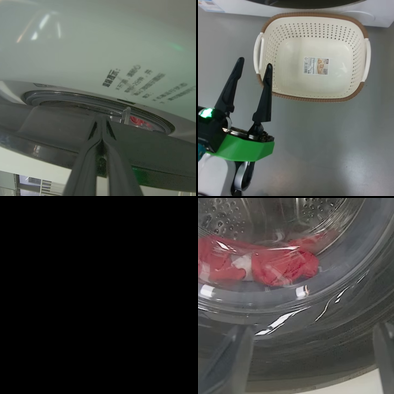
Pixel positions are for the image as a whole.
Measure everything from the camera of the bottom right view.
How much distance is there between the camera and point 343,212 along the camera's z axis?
1.164 feet

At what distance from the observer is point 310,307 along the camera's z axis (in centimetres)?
35.8

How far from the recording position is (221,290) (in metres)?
0.371

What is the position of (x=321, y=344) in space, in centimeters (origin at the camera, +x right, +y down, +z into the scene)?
(2.9, 5.6, 34.6)

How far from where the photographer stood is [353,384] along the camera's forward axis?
436 millimetres

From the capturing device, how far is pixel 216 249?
392 millimetres

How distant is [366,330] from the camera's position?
33.2 centimetres

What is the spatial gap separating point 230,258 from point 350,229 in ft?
0.501

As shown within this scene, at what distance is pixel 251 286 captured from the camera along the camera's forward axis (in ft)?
1.246

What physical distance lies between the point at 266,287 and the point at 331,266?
0.082 metres

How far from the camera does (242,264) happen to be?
0.397m

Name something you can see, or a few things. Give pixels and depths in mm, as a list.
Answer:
- red clothes (251, 262): 400 mm

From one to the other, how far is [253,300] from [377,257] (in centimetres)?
15.2

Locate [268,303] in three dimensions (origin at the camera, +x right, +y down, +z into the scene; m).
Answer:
(-0.032, 0.010, 0.370)

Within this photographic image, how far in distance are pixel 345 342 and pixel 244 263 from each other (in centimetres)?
16.4
